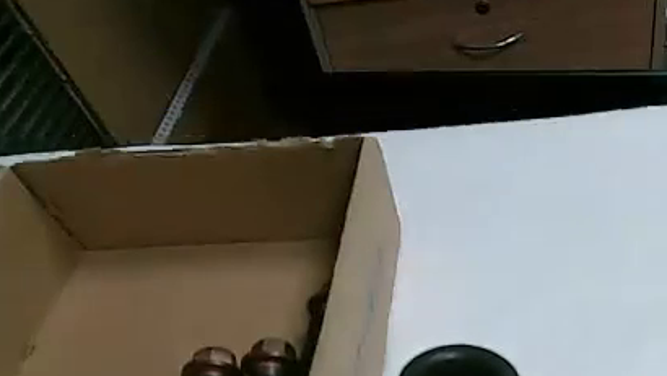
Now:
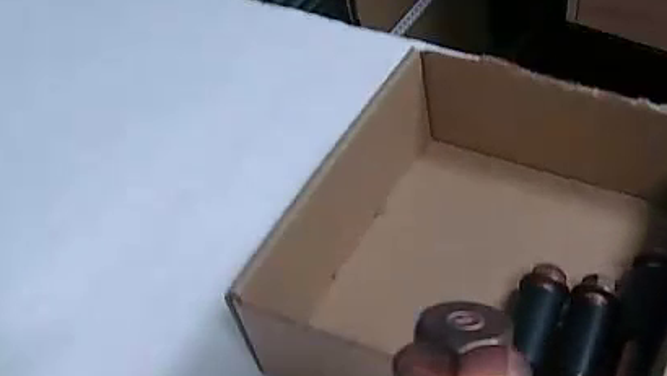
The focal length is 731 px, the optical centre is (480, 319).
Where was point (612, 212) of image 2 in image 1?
[292, 262]
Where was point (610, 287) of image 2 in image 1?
[280, 349]
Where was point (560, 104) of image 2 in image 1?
[182, 172]
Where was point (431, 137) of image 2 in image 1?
[81, 249]
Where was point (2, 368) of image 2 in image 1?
out of view
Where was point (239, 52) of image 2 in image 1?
out of view
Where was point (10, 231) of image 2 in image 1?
out of view
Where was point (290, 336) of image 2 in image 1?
out of view
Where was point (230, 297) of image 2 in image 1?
out of view
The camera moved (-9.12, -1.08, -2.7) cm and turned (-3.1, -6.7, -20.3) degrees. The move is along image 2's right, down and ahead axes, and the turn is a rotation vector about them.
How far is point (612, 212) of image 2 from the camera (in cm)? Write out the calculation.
In image 1: (292, 262)
Lens distortion: small
With the camera's turn undone = (292, 262) rotated by (3.1, 6.7, 20.3) degrees = (416, 178)
Parallax in x = 416 - 612 = -196 px
Pixels from centre = 416 - 480 = -64 px
Depth = (focal length * move right - pixels from centre * move ahead) / parallax = (731 * (-9.12) - (-64) * (-2.7)) / (-196) = (-6666.72 - 172.8) / (-196) = -6839.52 / (-196) = 34.9 cm
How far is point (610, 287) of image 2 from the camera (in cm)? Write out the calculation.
In image 1: (280, 349)
Lens distortion: small
With the camera's turn undone = (280, 349) rotated by (3.1, 6.7, 20.3) degrees = (376, 255)
Parallax in x = 376 - 610 = -234 px
Pixels from centre = 376 - 480 = -104 px
Depth = (focal length * move right - pixels from centre * move ahead) / parallax = (731 * (-9.12) - (-104) * (-2.7)) / (-234) = (-6666.72 - 280.8) / (-234) = -6947.52 / (-234) = 29.7 cm
